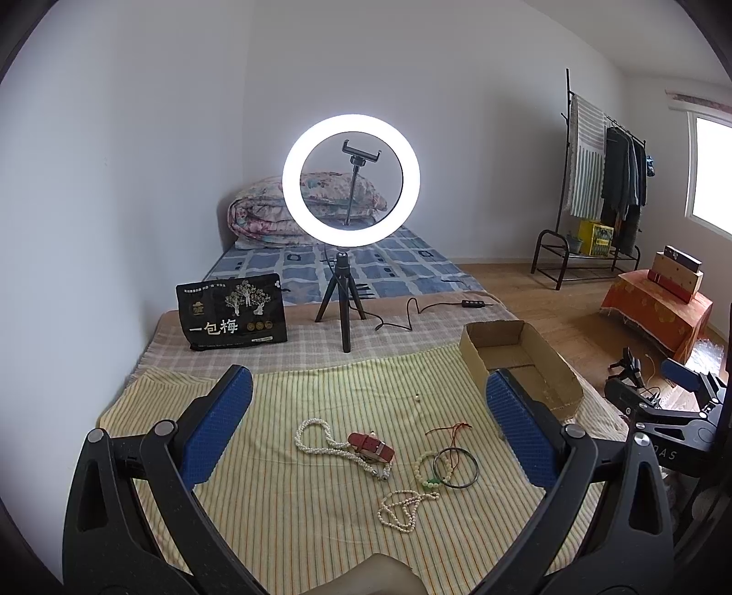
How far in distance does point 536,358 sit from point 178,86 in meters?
1.22

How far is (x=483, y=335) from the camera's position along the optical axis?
1.868 ft

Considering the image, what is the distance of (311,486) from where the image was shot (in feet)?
0.97

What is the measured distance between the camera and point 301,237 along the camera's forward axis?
1.27 m

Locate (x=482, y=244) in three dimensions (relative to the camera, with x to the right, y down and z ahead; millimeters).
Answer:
(891, -345, 2028)

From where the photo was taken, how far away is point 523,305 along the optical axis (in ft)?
4.82

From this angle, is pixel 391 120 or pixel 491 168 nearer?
pixel 391 120

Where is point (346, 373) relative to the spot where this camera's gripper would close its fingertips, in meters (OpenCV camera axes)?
(-0.039, 0.122, 0.377)

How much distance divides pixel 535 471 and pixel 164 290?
2.768 feet

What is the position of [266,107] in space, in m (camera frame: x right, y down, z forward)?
(-0.603, -1.084, 1.358)

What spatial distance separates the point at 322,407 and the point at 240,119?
5.372 ft

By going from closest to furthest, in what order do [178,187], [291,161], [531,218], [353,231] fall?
[291,161] < [353,231] < [178,187] < [531,218]

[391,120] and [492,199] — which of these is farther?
[492,199]

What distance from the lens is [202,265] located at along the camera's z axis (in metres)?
0.94

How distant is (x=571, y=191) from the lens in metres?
1.54

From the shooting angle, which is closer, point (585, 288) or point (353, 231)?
point (353, 231)

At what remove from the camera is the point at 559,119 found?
1633 mm

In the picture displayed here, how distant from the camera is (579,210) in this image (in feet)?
5.26

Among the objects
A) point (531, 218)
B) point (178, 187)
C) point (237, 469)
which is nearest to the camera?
point (237, 469)

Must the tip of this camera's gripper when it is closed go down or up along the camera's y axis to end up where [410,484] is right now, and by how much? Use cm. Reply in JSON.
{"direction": "down", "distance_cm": 22.4}

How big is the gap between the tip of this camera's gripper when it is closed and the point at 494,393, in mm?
61

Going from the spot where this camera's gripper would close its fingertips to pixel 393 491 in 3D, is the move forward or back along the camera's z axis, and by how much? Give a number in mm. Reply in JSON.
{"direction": "forward", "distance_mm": 165}

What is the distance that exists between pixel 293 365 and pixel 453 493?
0.37m

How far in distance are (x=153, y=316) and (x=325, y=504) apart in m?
0.60

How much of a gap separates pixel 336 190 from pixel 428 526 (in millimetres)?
1208

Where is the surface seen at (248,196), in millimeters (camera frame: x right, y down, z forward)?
(-516, -400, 1101)

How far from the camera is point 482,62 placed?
139.1cm
